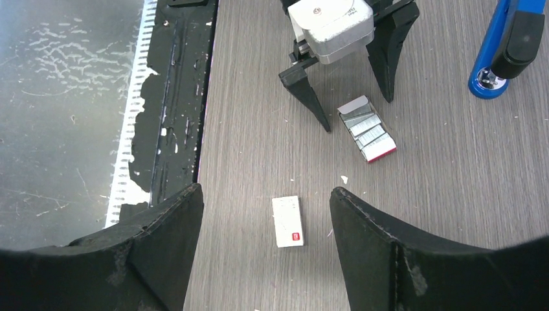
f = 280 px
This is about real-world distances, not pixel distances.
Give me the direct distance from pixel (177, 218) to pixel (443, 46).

About 14.7 inches.

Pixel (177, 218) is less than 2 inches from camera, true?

No.

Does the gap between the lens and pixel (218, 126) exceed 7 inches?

Yes.

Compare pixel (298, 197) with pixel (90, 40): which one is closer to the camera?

Pixel (298, 197).

